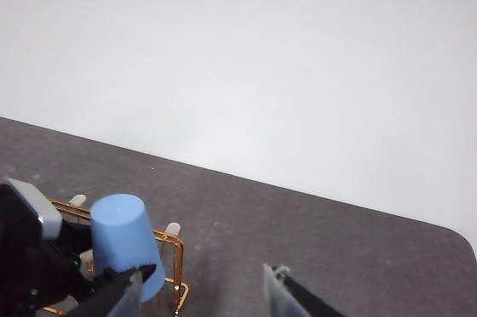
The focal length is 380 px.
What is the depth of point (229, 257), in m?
0.732
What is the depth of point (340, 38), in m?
0.701
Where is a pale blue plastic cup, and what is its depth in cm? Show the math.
Location: (123, 241)
Endpoints: (93, 258), (155, 240)
Span in the image = sqrt((155 - 93)^2 + (258 - 240)^2) = 65 px
True span ≈ 5.7 cm
Distance = focal length * true span / span in the image = 380 * 5.7 / 65 = 33.3 cm
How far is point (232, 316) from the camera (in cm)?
63.2
